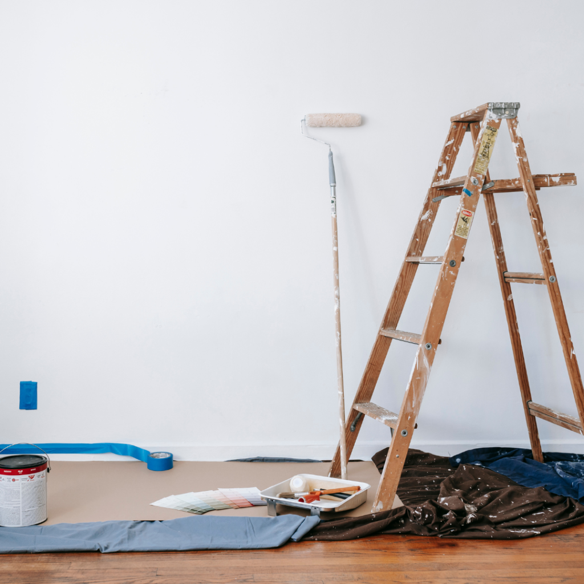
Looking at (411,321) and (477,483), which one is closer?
(477,483)

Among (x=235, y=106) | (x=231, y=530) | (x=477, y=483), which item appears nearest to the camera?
(x=231, y=530)

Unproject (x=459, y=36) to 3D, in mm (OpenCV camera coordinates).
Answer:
(761, -1161, 2297)

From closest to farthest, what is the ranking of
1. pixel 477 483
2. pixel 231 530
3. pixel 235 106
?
pixel 231 530
pixel 477 483
pixel 235 106

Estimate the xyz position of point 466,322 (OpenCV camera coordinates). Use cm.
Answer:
(82, 14, 237)

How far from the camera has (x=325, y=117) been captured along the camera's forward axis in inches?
88.0

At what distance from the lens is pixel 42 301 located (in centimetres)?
230

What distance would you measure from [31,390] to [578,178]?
271 centimetres

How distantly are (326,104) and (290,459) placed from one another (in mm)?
1628

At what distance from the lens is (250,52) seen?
2.27 metres

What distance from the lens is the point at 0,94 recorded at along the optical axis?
2252mm

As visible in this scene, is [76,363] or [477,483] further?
[76,363]

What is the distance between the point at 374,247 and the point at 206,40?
120 centimetres

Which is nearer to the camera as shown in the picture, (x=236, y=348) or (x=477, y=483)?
(x=477, y=483)

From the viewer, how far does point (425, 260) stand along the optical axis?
1870 mm

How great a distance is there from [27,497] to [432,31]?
8.04 ft

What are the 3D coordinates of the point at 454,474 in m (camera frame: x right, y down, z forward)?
(0.65, 0.73, 2.01)

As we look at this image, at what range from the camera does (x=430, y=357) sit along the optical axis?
173 centimetres

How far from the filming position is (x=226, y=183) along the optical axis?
229cm

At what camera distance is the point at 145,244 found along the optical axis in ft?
7.54

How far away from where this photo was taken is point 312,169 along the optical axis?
2.30m

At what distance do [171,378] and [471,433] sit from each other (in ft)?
4.69

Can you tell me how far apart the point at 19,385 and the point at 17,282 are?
0.47 m
